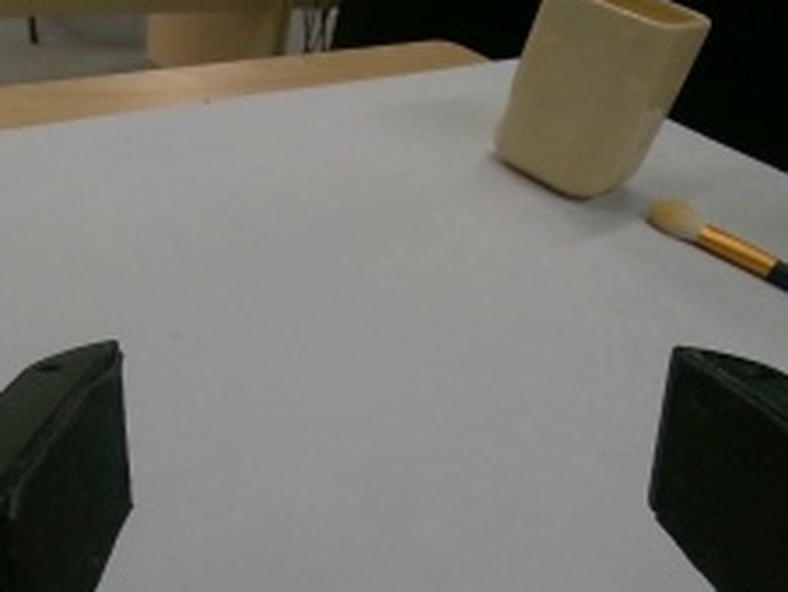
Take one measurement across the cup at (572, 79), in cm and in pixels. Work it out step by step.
True size ≈ 9.1 cm
Edges: (522, 60), (662, 115)
Size in pixels = √((662 − 522)² + (115 − 60)²) = 150 px
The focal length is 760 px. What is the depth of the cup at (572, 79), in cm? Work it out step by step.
Distance from the camera = focal length × true size / size in pixels = 760 × 9.1 / 150 = 46.1 cm
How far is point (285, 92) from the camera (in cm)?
53.1
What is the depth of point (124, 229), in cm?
36.0
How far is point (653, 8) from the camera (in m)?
0.47
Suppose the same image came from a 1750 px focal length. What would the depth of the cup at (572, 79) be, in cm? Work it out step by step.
Distance from the camera = focal length × true size / size in pixels = 1750 × 9.1 / 150 = 106.2 cm
